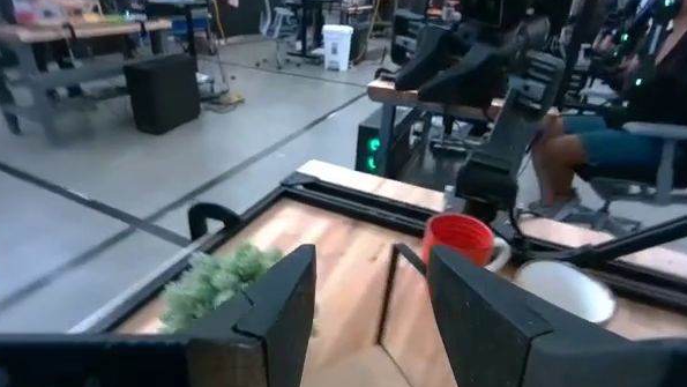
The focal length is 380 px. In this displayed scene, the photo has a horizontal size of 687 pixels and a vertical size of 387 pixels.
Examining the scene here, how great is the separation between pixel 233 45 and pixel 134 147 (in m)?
3.626

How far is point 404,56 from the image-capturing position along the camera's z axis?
411 mm

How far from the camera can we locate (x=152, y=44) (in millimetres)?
3827

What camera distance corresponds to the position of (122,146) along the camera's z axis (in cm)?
320.0

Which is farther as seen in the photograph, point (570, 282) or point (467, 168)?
point (467, 168)

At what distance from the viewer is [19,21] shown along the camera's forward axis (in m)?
2.855

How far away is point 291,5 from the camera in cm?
610.5

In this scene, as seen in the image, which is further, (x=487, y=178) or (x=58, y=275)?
(x=58, y=275)

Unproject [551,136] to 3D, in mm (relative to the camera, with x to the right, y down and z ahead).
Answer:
(965, -263, 1727)

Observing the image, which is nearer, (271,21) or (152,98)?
(152,98)

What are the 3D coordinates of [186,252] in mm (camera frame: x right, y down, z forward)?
(-241, 90, 570)

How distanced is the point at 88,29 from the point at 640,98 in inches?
146.28

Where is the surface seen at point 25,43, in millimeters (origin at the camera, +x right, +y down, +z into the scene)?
(-2365, -1119, 2762)

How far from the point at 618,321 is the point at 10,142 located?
4.148 meters

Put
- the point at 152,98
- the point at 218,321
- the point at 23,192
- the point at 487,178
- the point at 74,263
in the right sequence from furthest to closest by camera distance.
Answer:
the point at 152,98, the point at 23,192, the point at 74,263, the point at 487,178, the point at 218,321

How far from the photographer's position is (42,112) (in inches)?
119.42

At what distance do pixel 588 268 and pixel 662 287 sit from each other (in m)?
0.106

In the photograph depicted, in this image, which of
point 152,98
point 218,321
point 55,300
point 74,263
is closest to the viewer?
point 218,321

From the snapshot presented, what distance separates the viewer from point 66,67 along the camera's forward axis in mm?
3241

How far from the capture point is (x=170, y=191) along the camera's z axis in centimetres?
256.8

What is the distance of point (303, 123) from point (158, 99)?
137.9 cm

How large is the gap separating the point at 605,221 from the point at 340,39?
490.9 cm

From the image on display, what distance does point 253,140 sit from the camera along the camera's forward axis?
346.5cm
